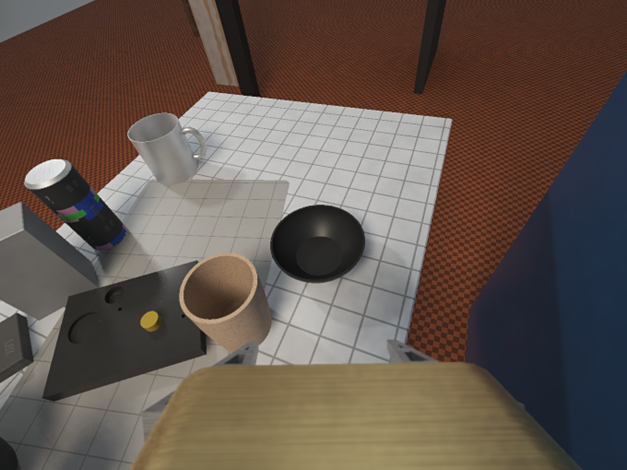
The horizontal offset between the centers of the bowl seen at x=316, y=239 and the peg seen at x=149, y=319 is 21.2 cm.
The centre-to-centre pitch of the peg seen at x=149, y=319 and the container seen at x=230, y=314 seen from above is 10.2 cm.
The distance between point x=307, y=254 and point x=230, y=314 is 15.7 cm.
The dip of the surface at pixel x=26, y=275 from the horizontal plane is 90 deg.
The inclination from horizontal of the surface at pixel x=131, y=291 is 0 deg.
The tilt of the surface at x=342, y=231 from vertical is 43 deg.
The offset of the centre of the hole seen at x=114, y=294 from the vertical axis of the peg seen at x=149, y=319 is 7.5 cm.
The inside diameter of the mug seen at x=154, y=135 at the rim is 7.8 cm.
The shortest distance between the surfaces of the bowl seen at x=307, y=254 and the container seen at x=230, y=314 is 3.1 cm.
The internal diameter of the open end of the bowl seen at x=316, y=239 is 11.1 cm.
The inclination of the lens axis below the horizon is 52 deg.
